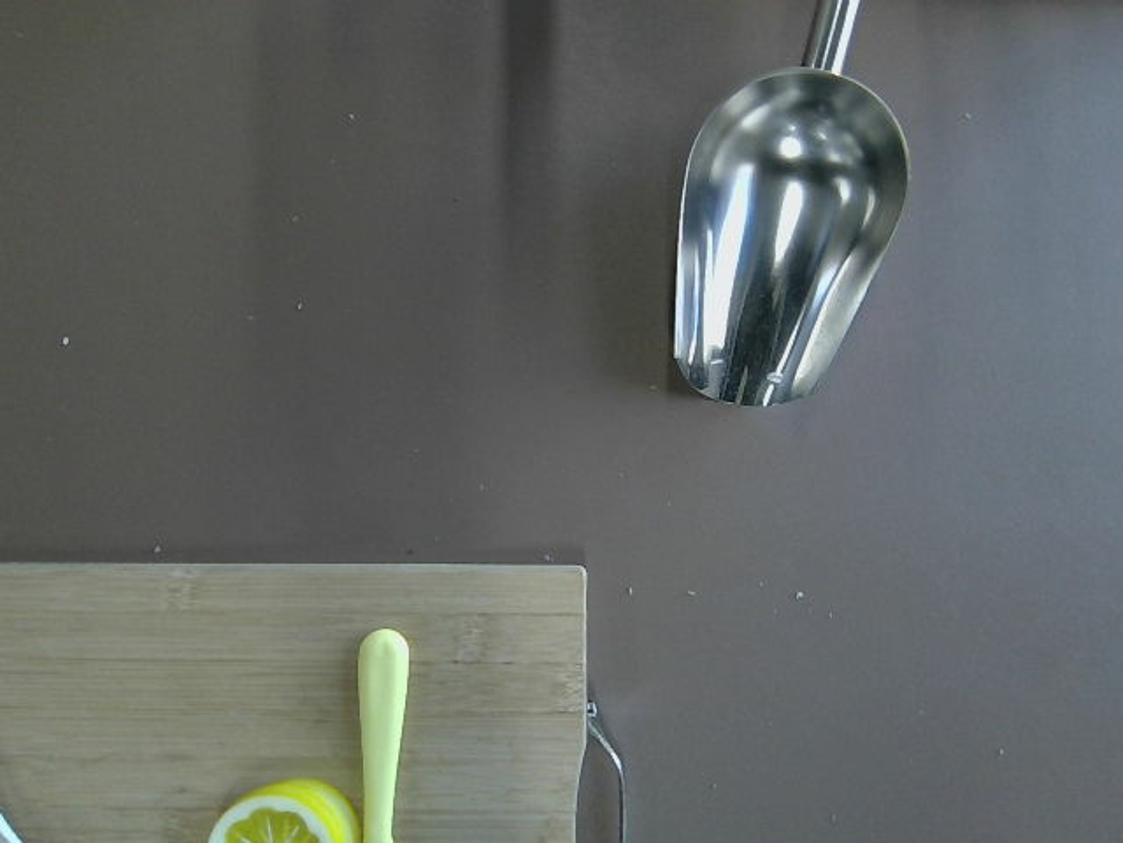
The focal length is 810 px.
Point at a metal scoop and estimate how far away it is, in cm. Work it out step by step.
Position in the image: (797, 171)
Opposite edges: (684, 185), (897, 217)
Size in the image = √((897 − 684)² + (217 − 185)²) = 215 px
Physical size ≈ 9.5 cm
Distance from the camera = focal length × physical size ÷ size in the image = 810 × 9.5 ÷ 215 = 35.8 cm
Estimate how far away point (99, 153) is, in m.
0.395
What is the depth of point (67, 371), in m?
0.391
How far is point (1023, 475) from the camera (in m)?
0.392
